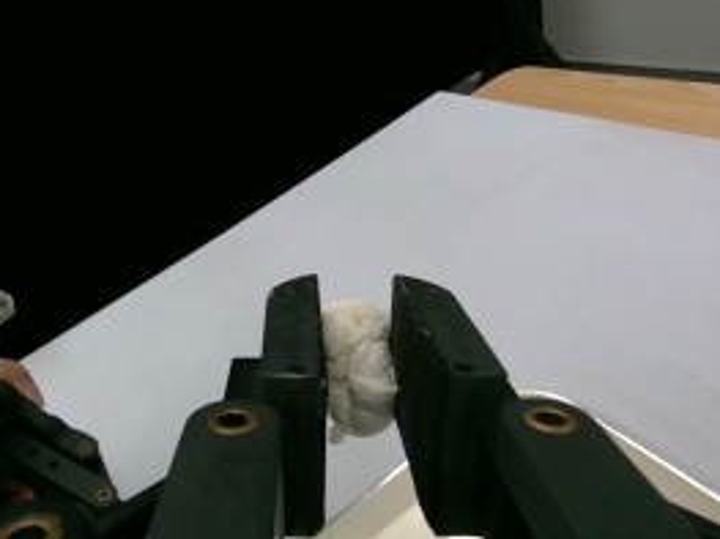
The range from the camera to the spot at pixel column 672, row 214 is 0.359 m.
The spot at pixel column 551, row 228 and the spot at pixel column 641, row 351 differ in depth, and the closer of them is the spot at pixel column 641, row 351.
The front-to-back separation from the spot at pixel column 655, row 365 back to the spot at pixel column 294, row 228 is 0.221 m.
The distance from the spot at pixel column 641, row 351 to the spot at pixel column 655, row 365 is 0.010 m.
